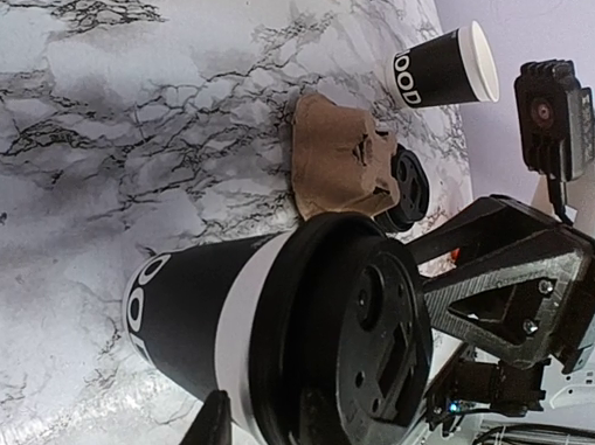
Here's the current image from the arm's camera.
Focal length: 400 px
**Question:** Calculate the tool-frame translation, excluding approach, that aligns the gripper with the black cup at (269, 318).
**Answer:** Right: 0.1 cm; up: 2.0 cm.

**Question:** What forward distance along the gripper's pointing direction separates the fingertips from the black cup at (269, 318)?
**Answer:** Approximately 1.3 cm.

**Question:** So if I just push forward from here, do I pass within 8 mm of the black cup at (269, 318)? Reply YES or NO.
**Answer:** NO.

